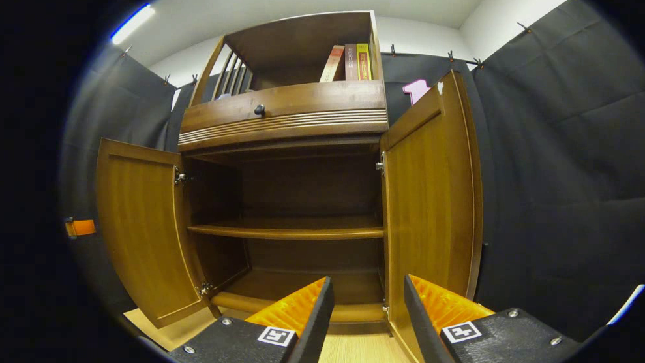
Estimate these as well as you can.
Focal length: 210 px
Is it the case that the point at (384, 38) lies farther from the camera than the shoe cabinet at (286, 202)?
yes
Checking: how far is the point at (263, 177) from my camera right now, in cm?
81.6 centimeters
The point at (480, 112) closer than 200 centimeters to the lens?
yes
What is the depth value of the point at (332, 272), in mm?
793 millimeters
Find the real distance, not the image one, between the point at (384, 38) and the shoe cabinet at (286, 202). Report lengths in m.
2.061 meters
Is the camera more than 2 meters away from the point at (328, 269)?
no
